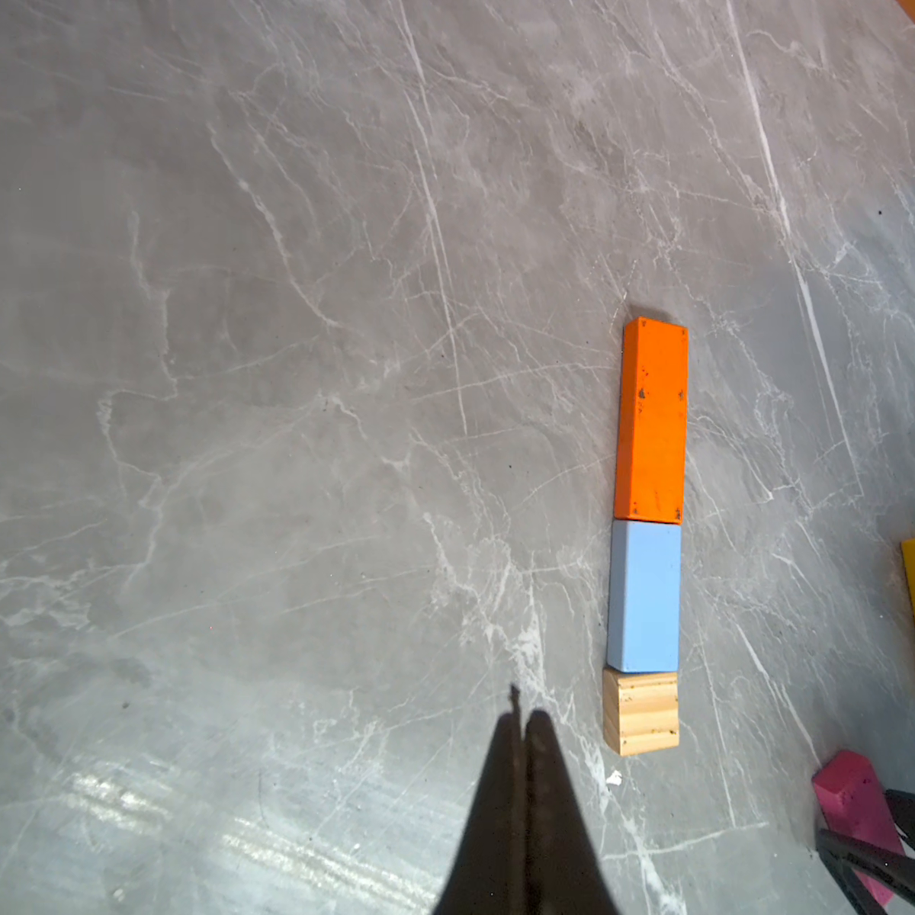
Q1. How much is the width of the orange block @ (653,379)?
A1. ~32 mm

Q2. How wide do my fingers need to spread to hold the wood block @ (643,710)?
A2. ~33 mm

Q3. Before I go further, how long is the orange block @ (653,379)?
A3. ~88 mm

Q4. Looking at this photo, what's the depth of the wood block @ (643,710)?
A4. ~219 mm

